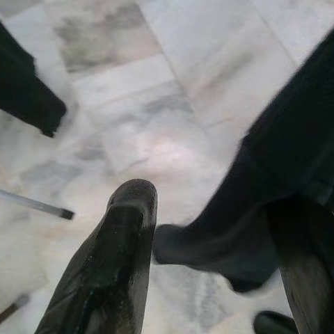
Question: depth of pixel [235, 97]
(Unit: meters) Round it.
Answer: roughly 0.81 m

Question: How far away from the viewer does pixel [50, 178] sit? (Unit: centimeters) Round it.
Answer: roughly 87 cm

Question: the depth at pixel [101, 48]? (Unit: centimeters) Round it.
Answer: roughly 96 cm

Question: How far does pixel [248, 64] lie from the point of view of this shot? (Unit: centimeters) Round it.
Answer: roughly 83 cm

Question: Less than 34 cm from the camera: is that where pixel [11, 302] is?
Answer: no

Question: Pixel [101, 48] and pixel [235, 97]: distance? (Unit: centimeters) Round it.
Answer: roughly 49 cm

